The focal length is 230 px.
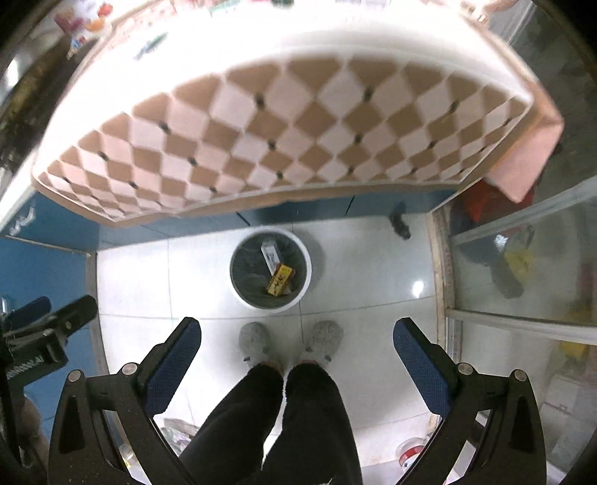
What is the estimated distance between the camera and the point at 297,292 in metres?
0.649

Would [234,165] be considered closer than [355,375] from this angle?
Yes

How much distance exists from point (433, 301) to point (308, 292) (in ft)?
1.734

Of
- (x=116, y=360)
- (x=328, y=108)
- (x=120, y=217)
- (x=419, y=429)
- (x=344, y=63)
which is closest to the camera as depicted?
(x=344, y=63)

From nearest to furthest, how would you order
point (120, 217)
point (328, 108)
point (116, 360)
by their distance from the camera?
point (328, 108)
point (120, 217)
point (116, 360)

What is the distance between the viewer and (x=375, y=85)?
18.4cm

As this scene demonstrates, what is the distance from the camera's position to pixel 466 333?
70.5 cm

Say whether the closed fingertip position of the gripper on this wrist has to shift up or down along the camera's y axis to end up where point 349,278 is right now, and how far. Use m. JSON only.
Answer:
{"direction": "down", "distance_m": 0.056}

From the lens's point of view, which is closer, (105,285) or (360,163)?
(360,163)

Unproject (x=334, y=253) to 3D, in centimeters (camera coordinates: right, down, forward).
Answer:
(14.5, -0.4, 87.3)

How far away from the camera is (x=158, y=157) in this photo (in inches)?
10.11

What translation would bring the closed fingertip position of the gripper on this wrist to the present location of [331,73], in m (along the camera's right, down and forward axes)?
(0.032, -0.213, 0.043)

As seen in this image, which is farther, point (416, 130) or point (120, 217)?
point (120, 217)

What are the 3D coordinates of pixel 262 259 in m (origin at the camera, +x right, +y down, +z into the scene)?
(-0.115, 0.017, 0.775)

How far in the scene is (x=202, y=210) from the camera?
43.4cm

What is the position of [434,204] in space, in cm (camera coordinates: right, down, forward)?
(48.2, -17.6, 69.2)

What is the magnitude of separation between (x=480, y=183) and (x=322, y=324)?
783mm

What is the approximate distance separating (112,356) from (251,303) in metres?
1.034

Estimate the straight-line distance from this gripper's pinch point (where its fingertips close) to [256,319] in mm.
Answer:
783

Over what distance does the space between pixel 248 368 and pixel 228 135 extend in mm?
860

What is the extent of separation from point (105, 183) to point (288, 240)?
1.679ft

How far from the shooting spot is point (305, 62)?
0.158m

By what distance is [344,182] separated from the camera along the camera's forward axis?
396 mm

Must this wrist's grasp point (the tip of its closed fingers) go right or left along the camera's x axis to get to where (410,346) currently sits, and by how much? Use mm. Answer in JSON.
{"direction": "right", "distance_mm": 49}

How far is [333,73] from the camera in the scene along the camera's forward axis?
17.2 centimetres

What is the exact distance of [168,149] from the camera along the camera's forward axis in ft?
0.816

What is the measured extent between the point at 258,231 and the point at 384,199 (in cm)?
38.0
